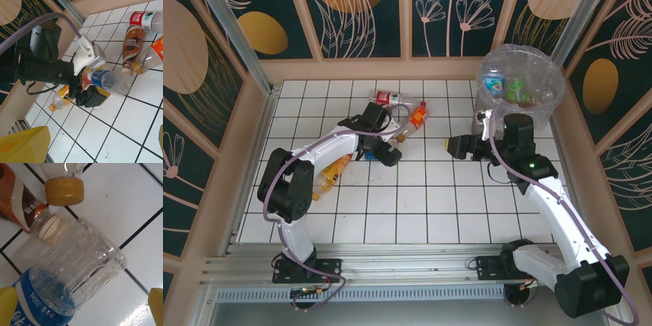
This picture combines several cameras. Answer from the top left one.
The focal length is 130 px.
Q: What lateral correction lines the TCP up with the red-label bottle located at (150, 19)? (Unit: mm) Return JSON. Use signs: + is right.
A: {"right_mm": 146}
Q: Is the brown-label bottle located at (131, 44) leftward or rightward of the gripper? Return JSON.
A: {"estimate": "right"}
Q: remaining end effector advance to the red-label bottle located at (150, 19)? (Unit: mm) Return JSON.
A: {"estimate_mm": 373}
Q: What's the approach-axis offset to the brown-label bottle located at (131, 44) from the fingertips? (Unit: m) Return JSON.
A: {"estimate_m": 0.351}
